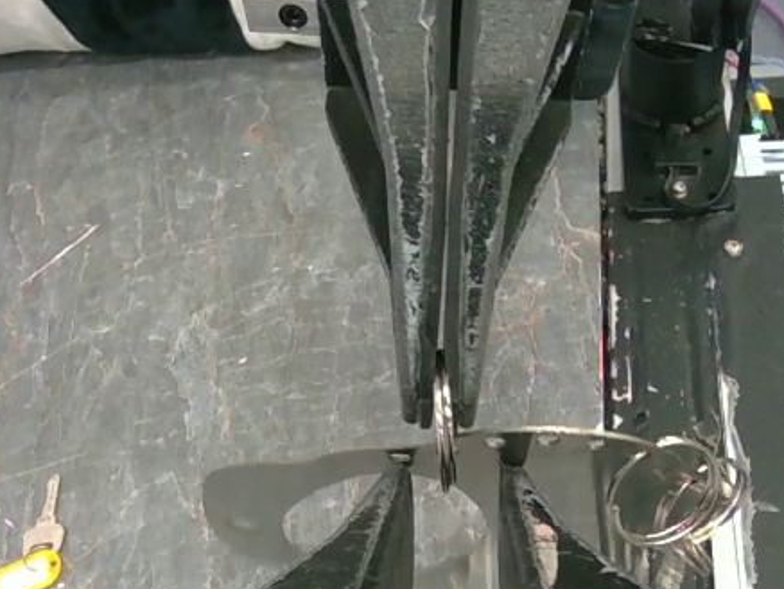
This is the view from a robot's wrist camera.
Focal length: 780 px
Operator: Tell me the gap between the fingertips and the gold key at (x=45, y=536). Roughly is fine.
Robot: 0.39 m away.
